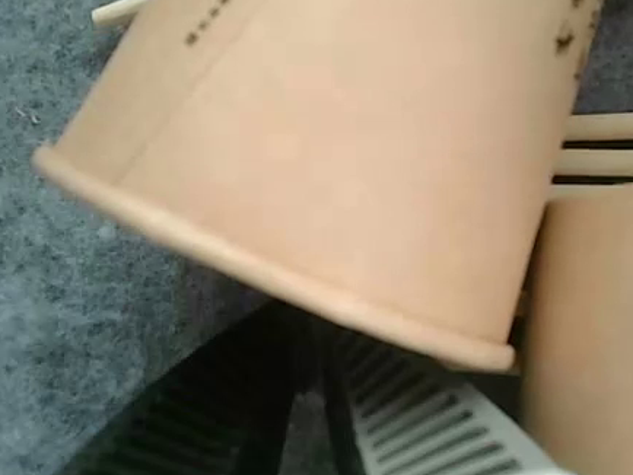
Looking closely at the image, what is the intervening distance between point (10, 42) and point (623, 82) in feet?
0.444

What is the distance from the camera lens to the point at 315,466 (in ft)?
0.444

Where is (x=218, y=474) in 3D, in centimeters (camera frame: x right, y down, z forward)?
(-1.2, 2.9, 8.4)

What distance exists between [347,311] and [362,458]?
2.4cm

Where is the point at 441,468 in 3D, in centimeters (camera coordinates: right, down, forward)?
(1.5, 2.7, 7.9)

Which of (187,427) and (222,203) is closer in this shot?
(222,203)

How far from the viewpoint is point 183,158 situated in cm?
7.0

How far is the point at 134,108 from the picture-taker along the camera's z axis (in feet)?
0.248

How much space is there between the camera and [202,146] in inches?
2.76

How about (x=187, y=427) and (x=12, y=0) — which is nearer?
(x=187, y=427)

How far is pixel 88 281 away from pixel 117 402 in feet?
0.087

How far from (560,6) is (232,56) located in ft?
0.134

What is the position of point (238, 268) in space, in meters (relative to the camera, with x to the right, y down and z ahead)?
(-0.008, 0.003, 0.068)

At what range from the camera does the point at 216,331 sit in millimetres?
141

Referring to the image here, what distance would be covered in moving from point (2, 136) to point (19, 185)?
12 mm

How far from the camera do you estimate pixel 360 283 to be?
0.072 meters

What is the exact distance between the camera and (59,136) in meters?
0.149

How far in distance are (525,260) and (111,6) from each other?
4.19 inches

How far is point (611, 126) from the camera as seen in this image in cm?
13.2

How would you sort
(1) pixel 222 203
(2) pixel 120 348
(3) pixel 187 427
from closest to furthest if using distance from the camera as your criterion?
(1) pixel 222 203 < (3) pixel 187 427 < (2) pixel 120 348

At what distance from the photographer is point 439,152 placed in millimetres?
74

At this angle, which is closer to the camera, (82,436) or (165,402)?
(165,402)

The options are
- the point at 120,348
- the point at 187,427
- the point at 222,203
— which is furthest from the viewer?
the point at 120,348
